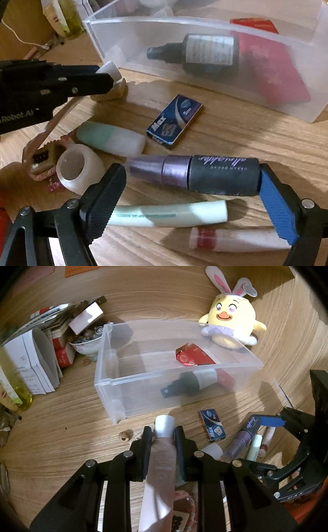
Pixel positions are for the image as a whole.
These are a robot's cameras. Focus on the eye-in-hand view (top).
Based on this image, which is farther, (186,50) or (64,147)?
(64,147)

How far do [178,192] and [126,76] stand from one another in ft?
0.49

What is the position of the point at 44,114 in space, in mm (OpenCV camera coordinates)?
(-91, -11, 117)

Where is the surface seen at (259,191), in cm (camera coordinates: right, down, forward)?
(5.7, 3.7, 9.8)

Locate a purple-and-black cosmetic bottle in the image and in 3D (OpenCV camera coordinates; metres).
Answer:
(192, 173), at (0.017, 0.025, 0.108)

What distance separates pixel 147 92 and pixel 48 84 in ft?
0.34

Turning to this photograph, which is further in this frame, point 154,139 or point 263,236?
point 154,139

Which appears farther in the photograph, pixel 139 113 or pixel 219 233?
pixel 139 113

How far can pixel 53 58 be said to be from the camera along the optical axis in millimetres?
314

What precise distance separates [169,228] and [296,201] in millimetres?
84

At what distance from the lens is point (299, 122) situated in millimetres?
129

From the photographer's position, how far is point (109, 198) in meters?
0.09

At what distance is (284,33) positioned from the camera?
19.2cm

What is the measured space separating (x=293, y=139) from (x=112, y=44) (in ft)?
0.68

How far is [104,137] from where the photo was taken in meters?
0.15

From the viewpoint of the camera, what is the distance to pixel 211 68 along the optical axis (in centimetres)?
14.4

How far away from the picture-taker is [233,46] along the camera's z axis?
0.364 feet

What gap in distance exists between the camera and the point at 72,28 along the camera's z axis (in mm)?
327
